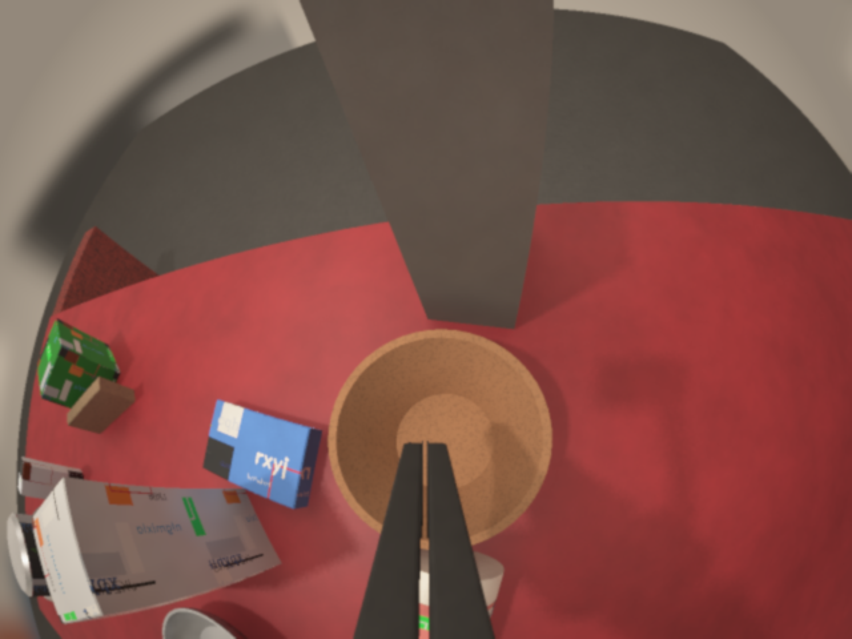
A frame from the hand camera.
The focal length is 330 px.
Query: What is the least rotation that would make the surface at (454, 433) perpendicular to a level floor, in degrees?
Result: 90
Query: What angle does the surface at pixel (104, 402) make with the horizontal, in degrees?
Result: 90
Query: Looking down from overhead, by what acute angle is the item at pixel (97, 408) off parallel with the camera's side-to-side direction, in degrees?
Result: 31
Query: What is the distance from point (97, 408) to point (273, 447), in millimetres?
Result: 217
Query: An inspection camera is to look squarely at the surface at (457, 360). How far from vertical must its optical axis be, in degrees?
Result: 61
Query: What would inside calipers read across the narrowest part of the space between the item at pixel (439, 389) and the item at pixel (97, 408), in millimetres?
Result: 237
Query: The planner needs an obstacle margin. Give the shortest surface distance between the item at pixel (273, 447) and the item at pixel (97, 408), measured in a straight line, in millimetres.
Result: 133
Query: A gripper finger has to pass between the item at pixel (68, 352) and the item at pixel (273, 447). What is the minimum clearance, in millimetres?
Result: 181
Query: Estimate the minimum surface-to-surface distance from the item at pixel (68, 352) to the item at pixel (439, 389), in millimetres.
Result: 283
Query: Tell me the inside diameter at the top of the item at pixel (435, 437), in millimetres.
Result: 95
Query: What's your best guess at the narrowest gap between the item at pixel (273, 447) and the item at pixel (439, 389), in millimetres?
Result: 32
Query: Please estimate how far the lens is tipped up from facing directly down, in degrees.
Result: 25
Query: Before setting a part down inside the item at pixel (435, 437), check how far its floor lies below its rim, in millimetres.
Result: 36
